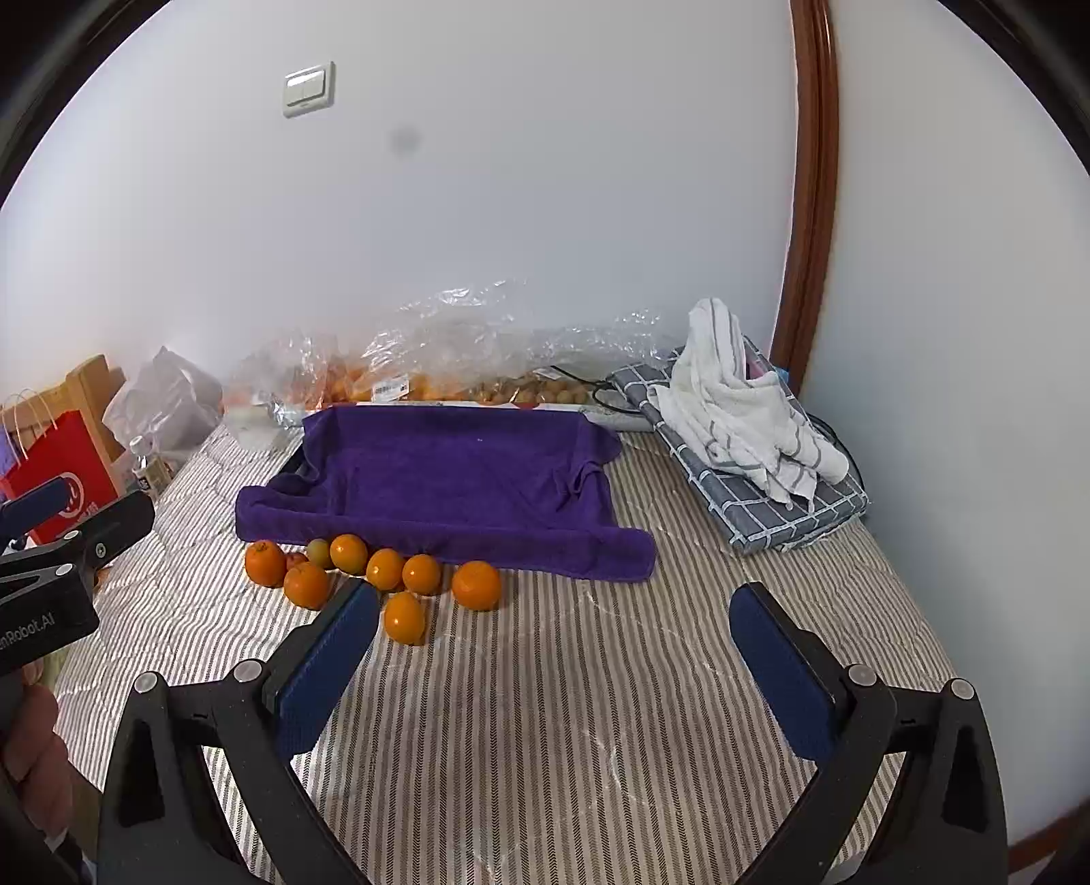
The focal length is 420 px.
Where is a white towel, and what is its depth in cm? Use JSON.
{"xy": [740, 422], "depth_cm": 41.1}
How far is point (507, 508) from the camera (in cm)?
40.1
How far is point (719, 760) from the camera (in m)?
0.209
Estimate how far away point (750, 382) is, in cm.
41.2
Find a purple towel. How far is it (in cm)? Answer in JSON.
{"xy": [501, 487], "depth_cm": 42.9}
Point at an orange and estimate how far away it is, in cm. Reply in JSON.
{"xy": [475, 585], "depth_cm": 30.2}
